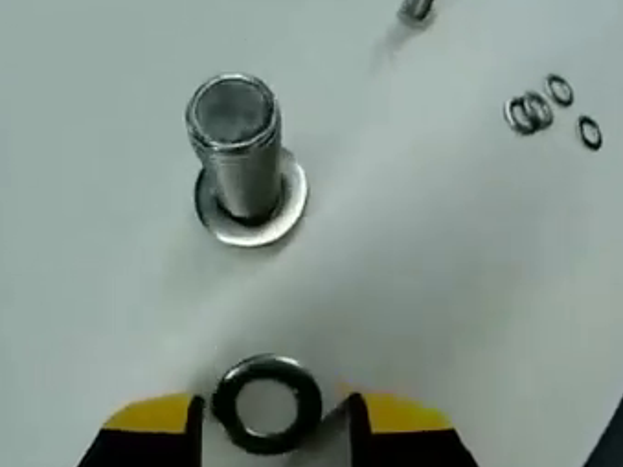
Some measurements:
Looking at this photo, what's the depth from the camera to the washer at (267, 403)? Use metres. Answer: 0.124 metres.
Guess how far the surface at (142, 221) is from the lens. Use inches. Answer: 5.2 inches.
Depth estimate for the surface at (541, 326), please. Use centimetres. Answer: 13.8 centimetres.
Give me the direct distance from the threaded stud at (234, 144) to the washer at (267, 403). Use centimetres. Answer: 9.1 centimetres.
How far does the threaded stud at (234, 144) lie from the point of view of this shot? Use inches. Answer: 2.9 inches.
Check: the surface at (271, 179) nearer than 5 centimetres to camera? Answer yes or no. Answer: No.
